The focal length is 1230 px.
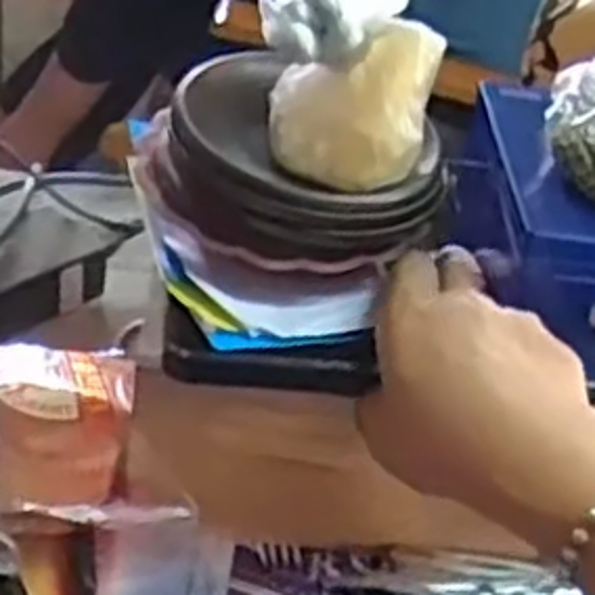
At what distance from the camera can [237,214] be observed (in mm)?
497

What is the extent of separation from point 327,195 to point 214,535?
0.180 metres

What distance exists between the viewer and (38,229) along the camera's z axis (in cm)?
69.4

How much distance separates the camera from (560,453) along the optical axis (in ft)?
1.262

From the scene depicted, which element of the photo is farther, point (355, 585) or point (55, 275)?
point (55, 275)

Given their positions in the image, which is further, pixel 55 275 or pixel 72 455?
pixel 55 275

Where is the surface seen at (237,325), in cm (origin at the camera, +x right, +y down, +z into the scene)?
(-2.4, 1.1, 48.6)

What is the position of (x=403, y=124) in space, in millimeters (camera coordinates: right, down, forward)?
(42, -68, 489)

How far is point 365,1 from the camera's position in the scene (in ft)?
1.626

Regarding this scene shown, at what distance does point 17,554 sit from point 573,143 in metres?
0.291

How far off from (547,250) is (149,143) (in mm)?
181

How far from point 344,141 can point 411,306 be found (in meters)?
0.081

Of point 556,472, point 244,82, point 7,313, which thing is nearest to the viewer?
point 556,472

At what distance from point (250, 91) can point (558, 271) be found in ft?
0.528

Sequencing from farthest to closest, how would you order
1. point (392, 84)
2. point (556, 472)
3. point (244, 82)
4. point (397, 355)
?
point (244, 82) → point (392, 84) → point (397, 355) → point (556, 472)

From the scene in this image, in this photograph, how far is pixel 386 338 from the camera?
0.456 m

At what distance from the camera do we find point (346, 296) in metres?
0.515

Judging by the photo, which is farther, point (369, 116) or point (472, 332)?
point (369, 116)

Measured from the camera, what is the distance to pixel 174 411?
1.751 ft

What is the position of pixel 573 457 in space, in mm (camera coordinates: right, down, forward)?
(86, 50, 383)

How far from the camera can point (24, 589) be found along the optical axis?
1.724 ft

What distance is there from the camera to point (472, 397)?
1.330 ft

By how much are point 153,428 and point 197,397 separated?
0.027 meters
